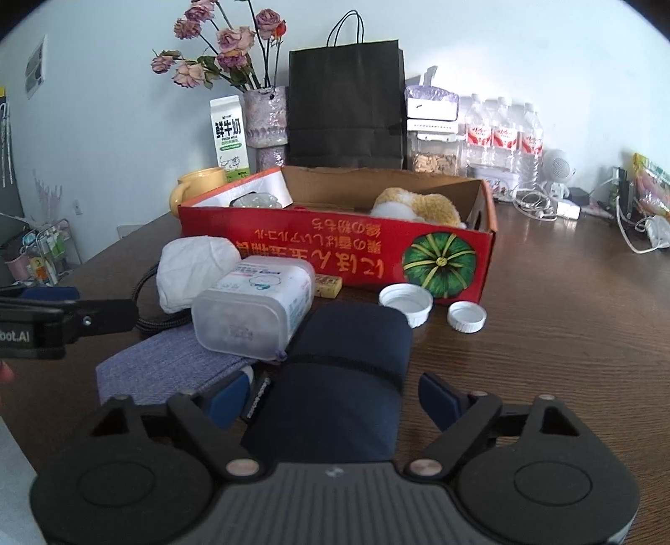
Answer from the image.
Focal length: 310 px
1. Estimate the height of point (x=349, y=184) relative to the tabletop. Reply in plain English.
Relative to the tabletop, the height of point (x=349, y=184) is 0.044m.
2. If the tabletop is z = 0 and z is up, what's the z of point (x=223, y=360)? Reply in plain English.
Point (x=223, y=360) is 0.015m above the tabletop.
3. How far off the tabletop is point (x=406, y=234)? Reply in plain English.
Point (x=406, y=234) is 0.060m above the tabletop.
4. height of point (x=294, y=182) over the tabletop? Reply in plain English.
Point (x=294, y=182) is 0.046m above the tabletop.
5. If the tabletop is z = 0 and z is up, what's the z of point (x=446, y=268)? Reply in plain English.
Point (x=446, y=268) is 0.036m above the tabletop.
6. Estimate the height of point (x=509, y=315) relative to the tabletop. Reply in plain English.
Measured up from the tabletop, point (x=509, y=315) is at 0.000m.
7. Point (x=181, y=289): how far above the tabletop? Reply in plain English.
Relative to the tabletop, the height of point (x=181, y=289) is 0.034m.
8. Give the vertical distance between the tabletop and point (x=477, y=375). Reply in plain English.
Measured up from the tabletop, point (x=477, y=375) is at 0.000m.
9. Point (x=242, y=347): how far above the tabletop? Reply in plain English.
Relative to the tabletop, the height of point (x=242, y=347) is 0.023m.
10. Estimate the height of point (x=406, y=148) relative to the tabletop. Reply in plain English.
Relative to the tabletop, the height of point (x=406, y=148) is 0.085m.
